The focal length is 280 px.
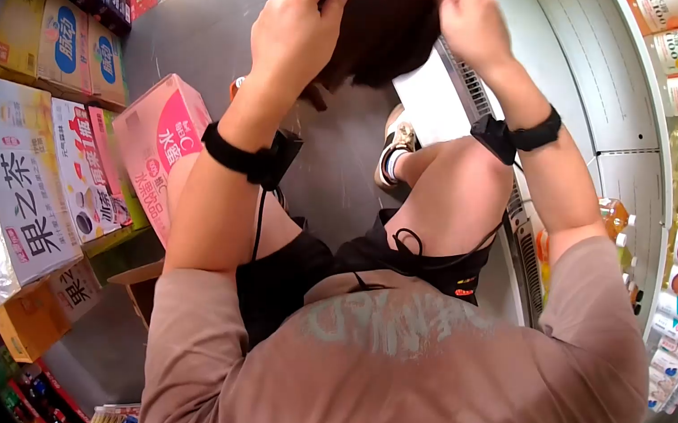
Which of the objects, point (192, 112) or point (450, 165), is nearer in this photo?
point (450, 165)

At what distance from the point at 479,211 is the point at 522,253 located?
31.3 cm

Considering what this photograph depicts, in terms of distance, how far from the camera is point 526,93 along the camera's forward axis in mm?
207

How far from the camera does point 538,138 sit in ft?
0.74

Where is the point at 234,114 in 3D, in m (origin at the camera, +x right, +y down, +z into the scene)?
(-0.095, -0.084, 0.222)

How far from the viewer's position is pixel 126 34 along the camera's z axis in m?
0.67

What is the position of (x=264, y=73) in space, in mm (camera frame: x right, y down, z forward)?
(-65, -114, 205)

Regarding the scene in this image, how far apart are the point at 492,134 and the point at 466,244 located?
0.19 metres

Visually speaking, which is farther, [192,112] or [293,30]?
[192,112]

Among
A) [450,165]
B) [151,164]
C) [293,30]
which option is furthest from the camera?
[151,164]

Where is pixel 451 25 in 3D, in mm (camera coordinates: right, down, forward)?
(113, -188, 216)

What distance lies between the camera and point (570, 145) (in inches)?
8.45

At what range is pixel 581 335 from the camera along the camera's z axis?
16.3 cm

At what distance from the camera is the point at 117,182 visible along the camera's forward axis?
0.57 meters

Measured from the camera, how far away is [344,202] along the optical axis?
884 millimetres

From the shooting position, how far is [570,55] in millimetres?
504

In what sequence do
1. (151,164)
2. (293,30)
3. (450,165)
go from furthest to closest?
(151,164) > (450,165) > (293,30)

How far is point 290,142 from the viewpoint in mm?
301

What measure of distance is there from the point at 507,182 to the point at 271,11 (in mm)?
395

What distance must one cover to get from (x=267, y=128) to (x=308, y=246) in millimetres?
306

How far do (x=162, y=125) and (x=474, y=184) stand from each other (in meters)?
0.71

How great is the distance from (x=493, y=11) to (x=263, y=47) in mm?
229
